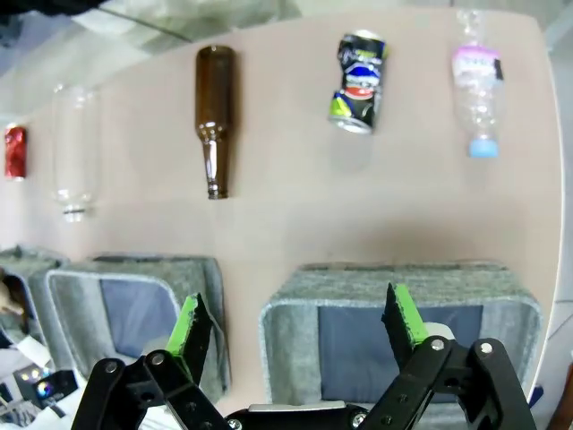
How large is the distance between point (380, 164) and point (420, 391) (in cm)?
34.6

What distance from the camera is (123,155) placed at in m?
0.59

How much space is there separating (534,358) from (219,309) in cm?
45.0

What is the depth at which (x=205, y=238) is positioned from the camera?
50.8 cm

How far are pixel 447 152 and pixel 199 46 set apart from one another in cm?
43.6

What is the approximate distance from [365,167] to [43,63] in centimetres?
272.5

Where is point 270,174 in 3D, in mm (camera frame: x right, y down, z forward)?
(-22, -66, 454)

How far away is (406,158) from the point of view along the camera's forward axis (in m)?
0.38

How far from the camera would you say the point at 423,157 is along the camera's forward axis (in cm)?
36.7

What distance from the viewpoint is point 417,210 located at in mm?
374

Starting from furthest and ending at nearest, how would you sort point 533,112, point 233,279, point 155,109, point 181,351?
point 155,109 → point 233,279 → point 533,112 → point 181,351

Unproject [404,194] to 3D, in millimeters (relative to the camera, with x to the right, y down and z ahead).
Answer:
(142, -32, 380)

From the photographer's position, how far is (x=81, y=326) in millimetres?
538

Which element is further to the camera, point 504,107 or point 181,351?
point 504,107

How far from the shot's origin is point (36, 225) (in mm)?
797

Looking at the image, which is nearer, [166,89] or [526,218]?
[526,218]

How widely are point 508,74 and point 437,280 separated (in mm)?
270

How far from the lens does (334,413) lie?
76 millimetres

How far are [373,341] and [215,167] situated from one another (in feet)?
1.06

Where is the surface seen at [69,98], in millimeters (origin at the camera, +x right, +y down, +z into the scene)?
(-566, -321, 681)

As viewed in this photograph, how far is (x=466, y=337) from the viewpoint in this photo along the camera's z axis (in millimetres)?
346

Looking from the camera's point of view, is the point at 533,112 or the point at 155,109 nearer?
the point at 533,112

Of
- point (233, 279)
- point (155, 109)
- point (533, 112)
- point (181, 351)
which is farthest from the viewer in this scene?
point (155, 109)
